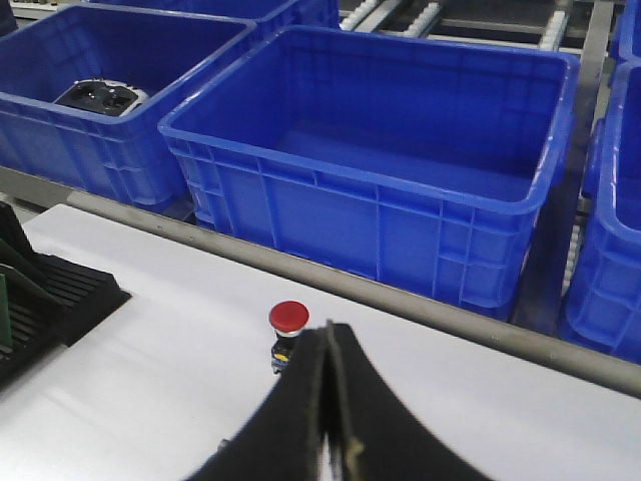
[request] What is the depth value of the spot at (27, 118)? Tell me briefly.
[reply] Approximately 686 mm.
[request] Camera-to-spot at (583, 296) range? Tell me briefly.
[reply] Its depth is about 467 mm.
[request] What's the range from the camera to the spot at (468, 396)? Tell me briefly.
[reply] 481 mm or so.
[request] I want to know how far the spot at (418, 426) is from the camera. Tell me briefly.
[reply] Roughly 74 mm from the viewpoint.
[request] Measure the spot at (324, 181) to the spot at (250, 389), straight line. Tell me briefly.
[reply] The distance is about 222 mm.
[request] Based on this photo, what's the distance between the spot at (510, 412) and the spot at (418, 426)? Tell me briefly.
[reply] approx 447 mm
